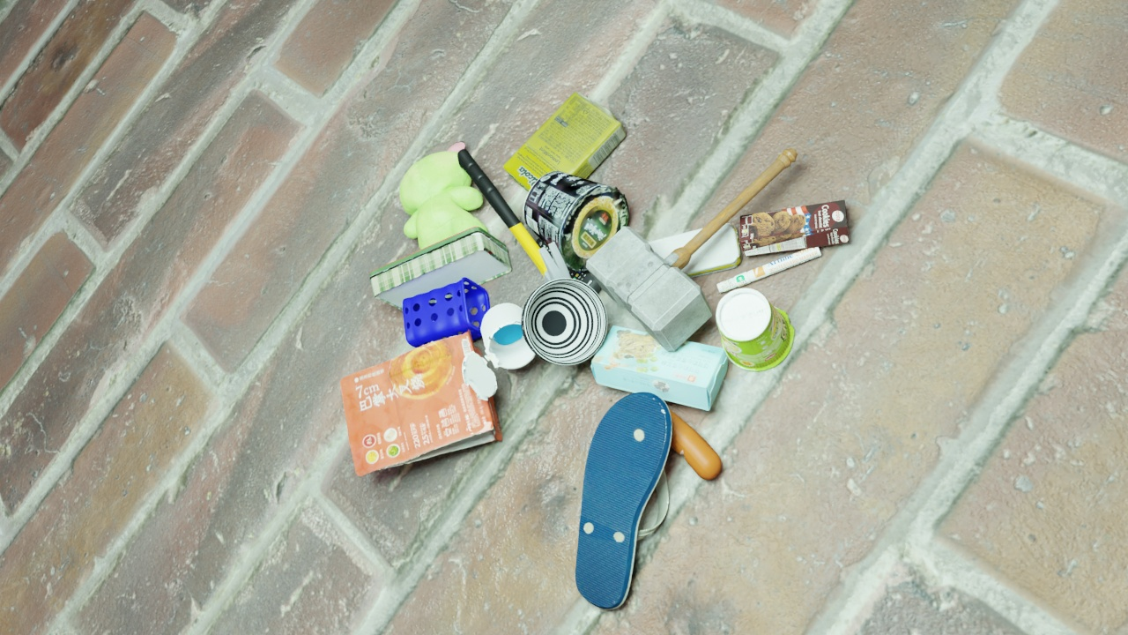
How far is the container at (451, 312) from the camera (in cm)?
127.3
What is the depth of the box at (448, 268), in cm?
128.6
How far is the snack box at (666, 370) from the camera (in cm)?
111.4
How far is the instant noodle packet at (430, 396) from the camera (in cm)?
120.7
